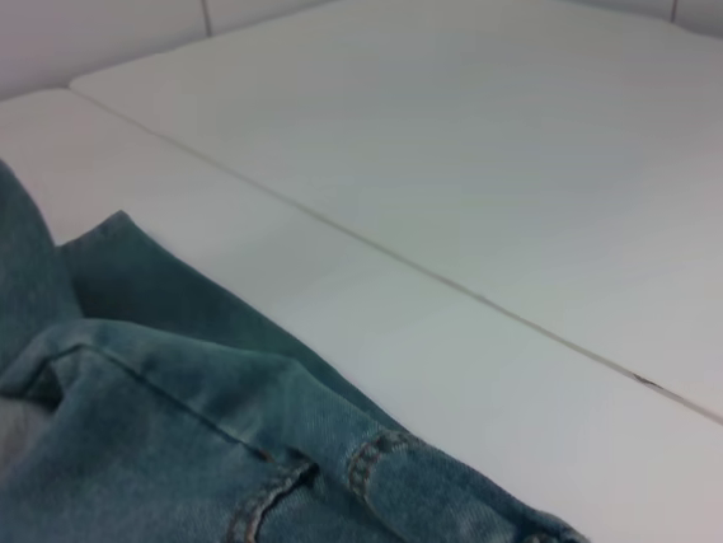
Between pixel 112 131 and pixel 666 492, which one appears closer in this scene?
pixel 666 492

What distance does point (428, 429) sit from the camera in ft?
1.31

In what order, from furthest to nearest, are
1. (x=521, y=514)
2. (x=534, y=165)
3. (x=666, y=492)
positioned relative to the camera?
1. (x=534, y=165)
2. (x=666, y=492)
3. (x=521, y=514)

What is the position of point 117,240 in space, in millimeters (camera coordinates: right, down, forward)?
(-176, -22, 565)

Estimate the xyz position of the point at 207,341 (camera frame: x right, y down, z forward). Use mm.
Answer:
(-91, 42, 460)

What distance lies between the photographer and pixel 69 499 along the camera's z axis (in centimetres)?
35.0

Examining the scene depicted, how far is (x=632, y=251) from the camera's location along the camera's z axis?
0.53 meters

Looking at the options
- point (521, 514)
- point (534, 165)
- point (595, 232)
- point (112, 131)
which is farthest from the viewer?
point (112, 131)

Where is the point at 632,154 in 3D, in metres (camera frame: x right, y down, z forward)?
(0.233, -0.101, 0.662)

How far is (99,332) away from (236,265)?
5.79 inches

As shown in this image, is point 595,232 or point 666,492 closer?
point 666,492

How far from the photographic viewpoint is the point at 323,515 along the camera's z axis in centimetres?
32.9

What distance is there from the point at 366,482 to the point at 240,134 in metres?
0.48

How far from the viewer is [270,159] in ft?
2.26

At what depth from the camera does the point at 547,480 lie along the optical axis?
367mm

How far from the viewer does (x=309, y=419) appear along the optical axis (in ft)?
1.20

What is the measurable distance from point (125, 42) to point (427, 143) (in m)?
0.41

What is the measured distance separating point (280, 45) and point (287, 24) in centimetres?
8.6

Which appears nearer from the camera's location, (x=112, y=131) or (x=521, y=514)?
(x=521, y=514)

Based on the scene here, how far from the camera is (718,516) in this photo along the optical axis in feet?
1.13

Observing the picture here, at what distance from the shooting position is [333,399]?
14.86 inches

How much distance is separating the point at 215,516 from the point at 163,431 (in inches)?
2.39

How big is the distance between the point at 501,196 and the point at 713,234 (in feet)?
0.52
